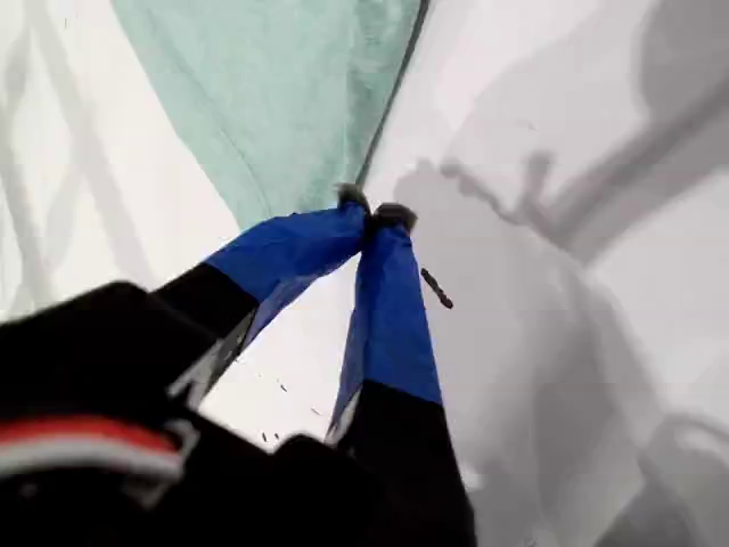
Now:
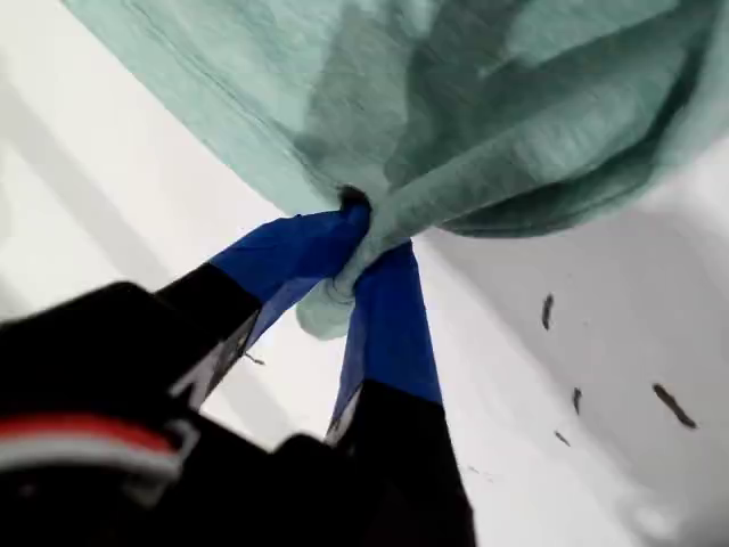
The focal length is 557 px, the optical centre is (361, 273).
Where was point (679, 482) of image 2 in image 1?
[469, 423]
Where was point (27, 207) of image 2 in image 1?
[39, 213]
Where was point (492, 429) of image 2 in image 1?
[322, 380]
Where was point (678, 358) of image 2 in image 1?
[444, 264]
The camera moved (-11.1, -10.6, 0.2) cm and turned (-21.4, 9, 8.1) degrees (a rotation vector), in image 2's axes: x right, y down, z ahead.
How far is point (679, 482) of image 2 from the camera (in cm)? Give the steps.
Same point in image 1: (469, 423)
Lens distortion: small
Corrected for the turn = (469, 423) rotated by (21.4, -9, -8.1) degrees = (383, 201)
Parallax in x = 383 − 679 = -296 px
Pixels from centre = 383 − 361 = 22 px
Depth = (focal length × move right − pixels from centre × move ahead) ÷ parallax = (557 × (-11.1) − 22 × 0.2) ÷ (-296) = (-6182.7 − 4.4) ÷ (-296) = -6187.1 ÷ (-296) = 20.9 cm
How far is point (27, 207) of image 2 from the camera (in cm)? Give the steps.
Same point in image 1: (39, 213)
Lens distortion: small
Corrected for the turn = (39, 213) rotated by (21.4, -9, -8.1) degrees = (-161, 28)
Parallax in x = -161 − 27 = -188 px
Pixels from centre = -161 − 361 = -522 px
Depth = (focal length × move right − pixels from centre × move ahead) ÷ parallax = (557 × (-11.1) − (-522) × 0.2) ÷ (-188) = (-6182.7 − (-104.4)) ÷ (-188) = -6078.3 ÷ (-188) = 32.3 cm
